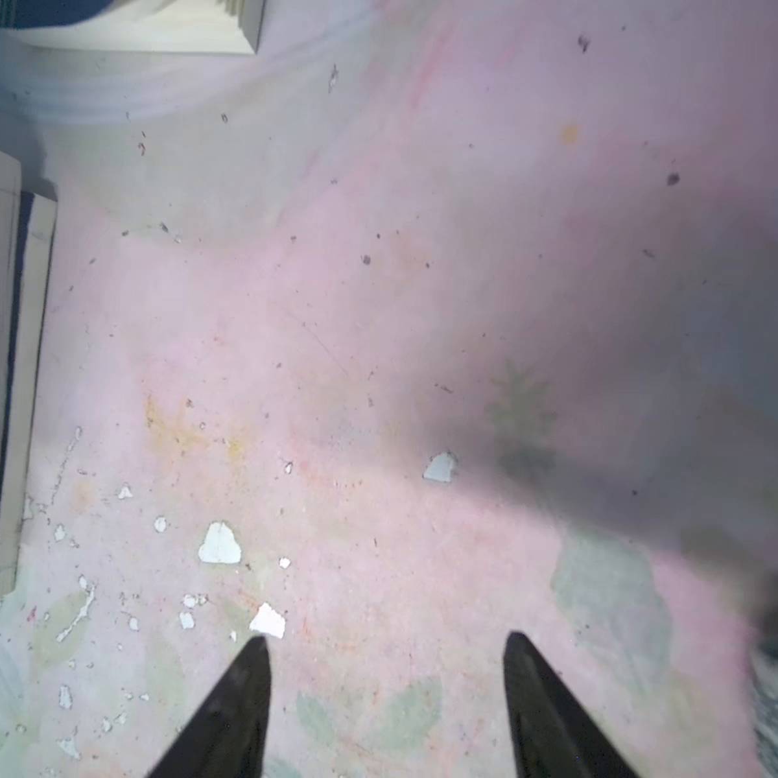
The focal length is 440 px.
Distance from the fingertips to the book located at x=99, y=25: twenty-four centimetres.
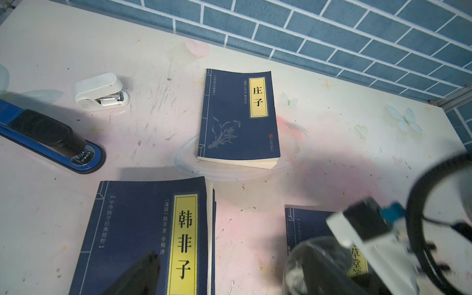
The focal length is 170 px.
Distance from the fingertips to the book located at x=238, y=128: twenty-one centimetres.
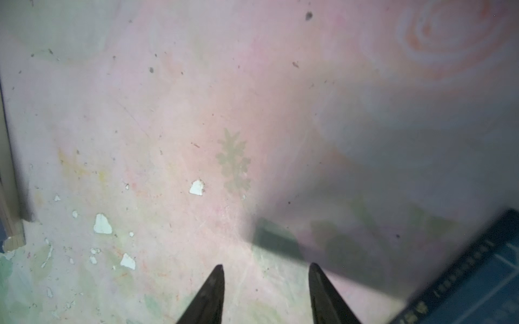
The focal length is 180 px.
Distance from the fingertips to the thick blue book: nine centimetres.
